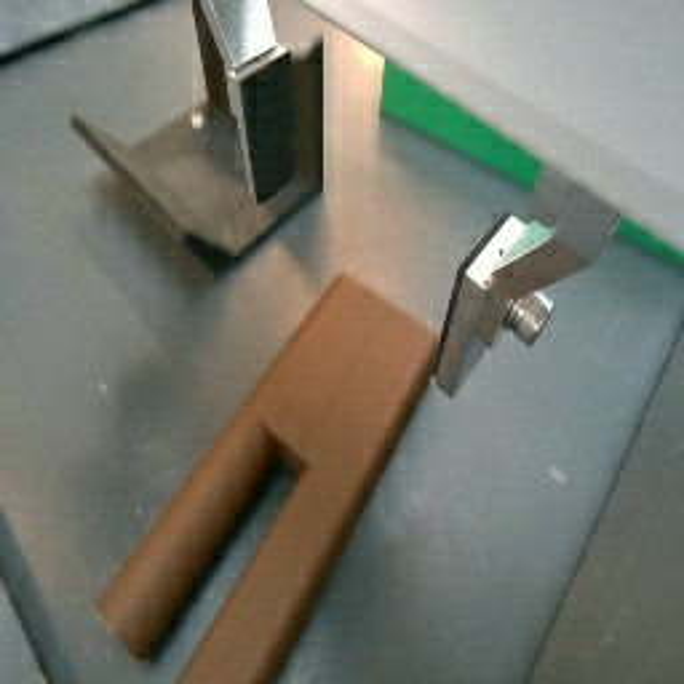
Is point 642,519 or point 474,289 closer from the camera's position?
point 474,289

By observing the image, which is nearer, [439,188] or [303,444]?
[303,444]

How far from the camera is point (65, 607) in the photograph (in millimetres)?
162

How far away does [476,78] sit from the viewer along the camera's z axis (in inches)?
2.83

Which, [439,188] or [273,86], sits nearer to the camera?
[273,86]

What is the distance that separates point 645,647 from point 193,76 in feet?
1.314

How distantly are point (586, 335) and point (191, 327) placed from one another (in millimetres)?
219

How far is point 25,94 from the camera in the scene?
0.340m

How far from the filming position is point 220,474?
165mm

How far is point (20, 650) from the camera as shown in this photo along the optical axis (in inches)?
5.67

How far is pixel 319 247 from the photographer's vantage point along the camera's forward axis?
0.259 meters

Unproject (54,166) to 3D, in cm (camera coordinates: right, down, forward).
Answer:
(-20.0, -9.4, 29.5)

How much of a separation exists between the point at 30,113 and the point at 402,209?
0.980ft

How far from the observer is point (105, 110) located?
1.084 ft

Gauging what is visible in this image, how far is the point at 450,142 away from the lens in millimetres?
309

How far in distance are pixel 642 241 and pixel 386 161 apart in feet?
0.558

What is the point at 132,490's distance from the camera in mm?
185

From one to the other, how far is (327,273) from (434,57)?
0.174 m

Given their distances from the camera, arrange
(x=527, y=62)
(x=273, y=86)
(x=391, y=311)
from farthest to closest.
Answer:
(x=391, y=311), (x=273, y=86), (x=527, y=62)

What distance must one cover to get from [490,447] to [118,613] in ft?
0.527

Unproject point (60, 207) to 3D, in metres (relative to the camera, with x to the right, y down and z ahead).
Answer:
(-0.183, -0.068, 0.275)

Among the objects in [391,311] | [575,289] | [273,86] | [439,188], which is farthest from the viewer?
[439,188]

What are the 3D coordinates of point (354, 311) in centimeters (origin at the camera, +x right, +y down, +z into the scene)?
(1.0, -1.1, 20.4)
